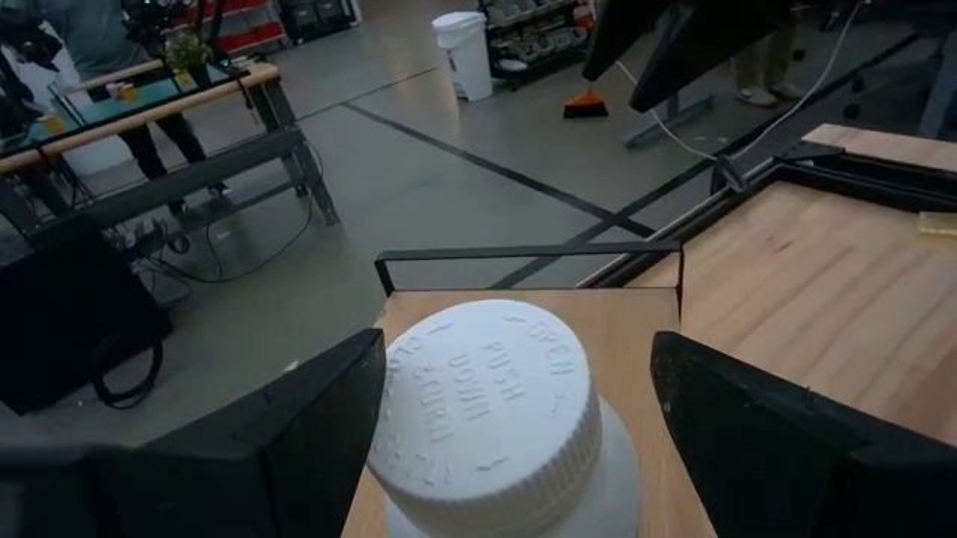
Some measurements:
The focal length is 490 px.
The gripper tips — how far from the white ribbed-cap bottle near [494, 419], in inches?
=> about 0.8 in
